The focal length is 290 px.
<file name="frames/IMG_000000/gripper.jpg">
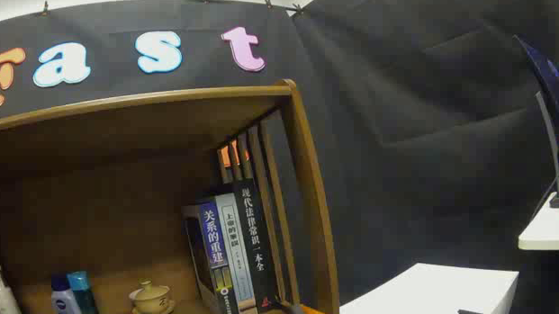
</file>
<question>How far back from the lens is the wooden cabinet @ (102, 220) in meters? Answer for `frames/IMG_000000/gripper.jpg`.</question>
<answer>0.546 metres</answer>
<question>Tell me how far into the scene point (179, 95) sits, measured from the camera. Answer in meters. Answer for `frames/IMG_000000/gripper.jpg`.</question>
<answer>0.349 metres</answer>
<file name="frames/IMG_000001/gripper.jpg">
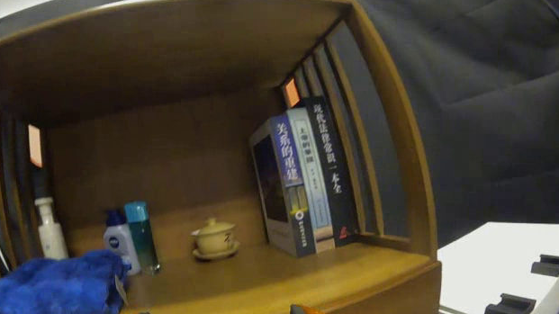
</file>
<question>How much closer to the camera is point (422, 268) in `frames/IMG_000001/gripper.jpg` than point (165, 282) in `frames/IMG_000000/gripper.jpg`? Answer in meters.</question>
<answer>0.280 metres</answer>
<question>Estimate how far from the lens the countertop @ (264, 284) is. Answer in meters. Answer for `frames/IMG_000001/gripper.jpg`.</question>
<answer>0.351 metres</answer>
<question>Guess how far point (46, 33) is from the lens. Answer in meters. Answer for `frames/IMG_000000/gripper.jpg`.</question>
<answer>1.027 metres</answer>
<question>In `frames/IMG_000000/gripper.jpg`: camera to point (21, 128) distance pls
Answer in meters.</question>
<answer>0.258 metres</answer>
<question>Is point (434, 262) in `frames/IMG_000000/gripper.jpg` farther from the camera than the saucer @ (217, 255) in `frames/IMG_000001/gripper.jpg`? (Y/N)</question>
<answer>Y</answer>
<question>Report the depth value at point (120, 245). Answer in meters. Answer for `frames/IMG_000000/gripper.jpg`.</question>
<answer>0.552 metres</answer>
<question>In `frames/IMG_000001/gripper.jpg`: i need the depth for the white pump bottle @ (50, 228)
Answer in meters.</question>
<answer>0.402 metres</answer>
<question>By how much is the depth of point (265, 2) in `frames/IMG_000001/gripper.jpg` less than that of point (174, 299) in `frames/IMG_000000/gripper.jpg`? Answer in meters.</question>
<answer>0.219 metres</answer>
